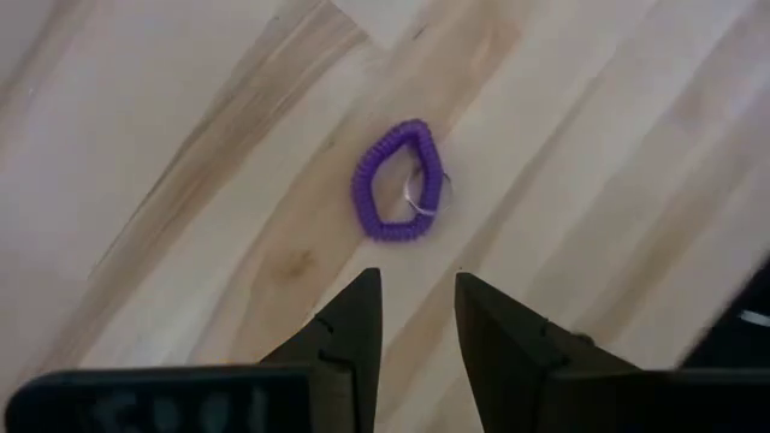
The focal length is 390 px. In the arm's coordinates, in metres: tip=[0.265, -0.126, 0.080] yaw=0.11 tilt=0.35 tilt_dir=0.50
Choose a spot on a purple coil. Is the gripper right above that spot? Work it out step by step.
Purple coil: pixel (410, 132)
Spot straight below the gripper: (359, 228)
Error right in the image ≈ 0.022 m
Error up in the image ≈ 0.042 m
Image right, in the arm's axes = (cos(yaw), sin(yaw)) = (cos(0.11), sin(0.11)) = (0.994, 0.110)
Image up, in the arm's axes = (-sin(yaw), cos(yaw)) = (-0.110, 0.994)
Move = error right * image right + error up * image up = 0.022 * (0.994, 0.110) + 0.042 * (-0.110, 0.994) = (0.017, 0.044) m
Target = tip + move = (0.265, -0.126) + (0.017, 0.044) = (0.282, -0.082) m
Length of the move = sqrt(0.017^2 + 0.044^2) = 0.047 m
Lined up (within 0.02 m)? 0.047 >= 0.02, so no
